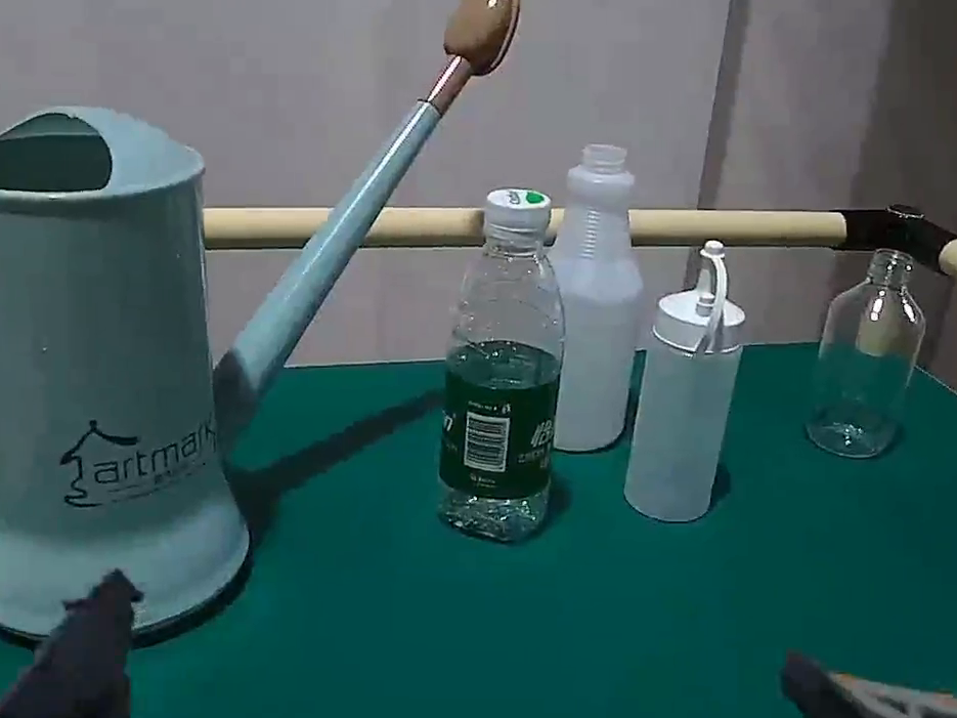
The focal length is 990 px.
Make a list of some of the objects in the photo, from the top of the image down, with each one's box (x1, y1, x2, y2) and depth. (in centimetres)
white squeeze bottle: [552, 143, 644, 452]; 59.8 cm
clear glass bottle: [439, 188, 565, 542]; 49.5 cm
white plastic bottle: [624, 241, 745, 522]; 53.0 cm
clear glass bottle: [806, 250, 927, 459]; 62.9 cm

